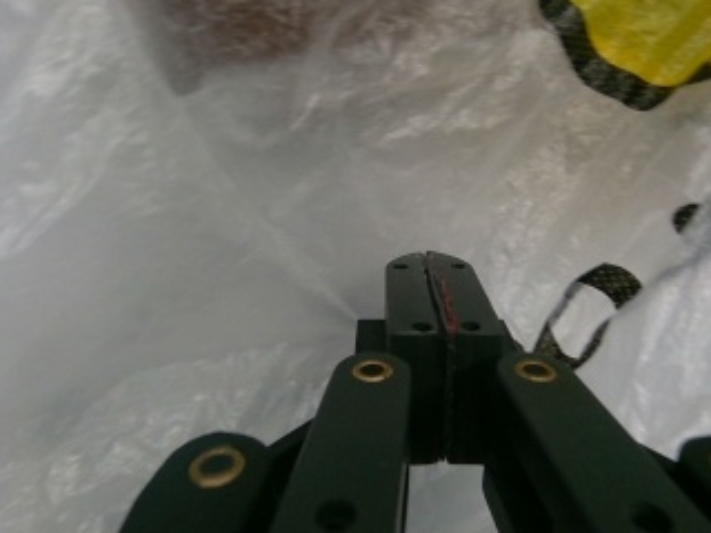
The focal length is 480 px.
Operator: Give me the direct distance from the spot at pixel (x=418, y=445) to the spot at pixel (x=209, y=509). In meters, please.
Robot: 0.038 meters
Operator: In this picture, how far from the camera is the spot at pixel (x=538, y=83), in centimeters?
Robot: 17.8 centimeters
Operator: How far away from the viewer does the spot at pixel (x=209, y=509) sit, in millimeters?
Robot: 53 millimeters
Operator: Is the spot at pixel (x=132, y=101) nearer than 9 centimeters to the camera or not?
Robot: no
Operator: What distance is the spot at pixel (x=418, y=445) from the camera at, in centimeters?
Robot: 8.0 centimeters
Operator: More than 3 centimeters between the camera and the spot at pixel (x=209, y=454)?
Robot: yes
